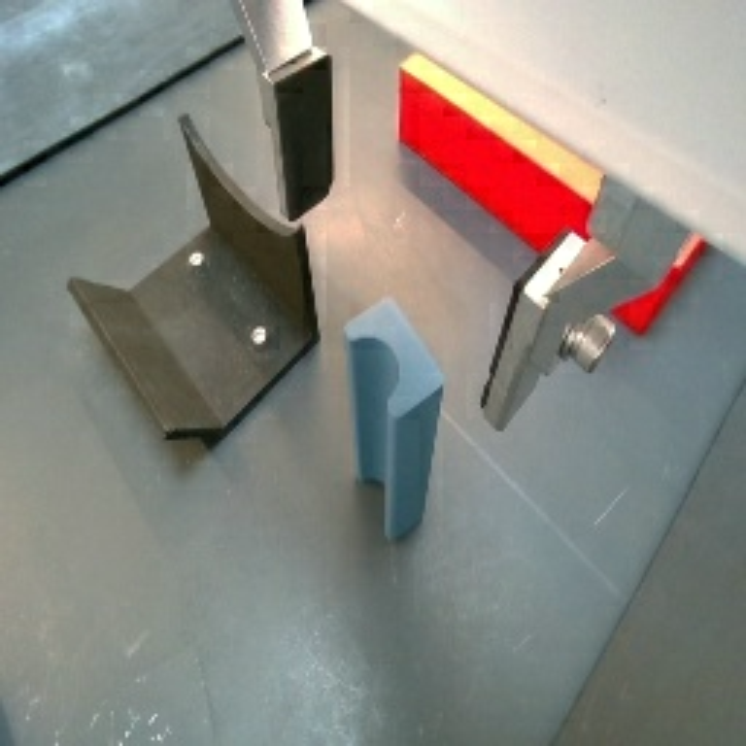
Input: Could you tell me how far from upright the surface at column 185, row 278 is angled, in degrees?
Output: 90
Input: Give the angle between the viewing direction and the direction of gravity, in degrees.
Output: 35
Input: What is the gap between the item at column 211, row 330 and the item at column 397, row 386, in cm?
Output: 6.9
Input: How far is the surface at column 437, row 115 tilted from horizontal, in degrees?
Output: 90
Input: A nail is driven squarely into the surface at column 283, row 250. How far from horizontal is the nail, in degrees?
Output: 1
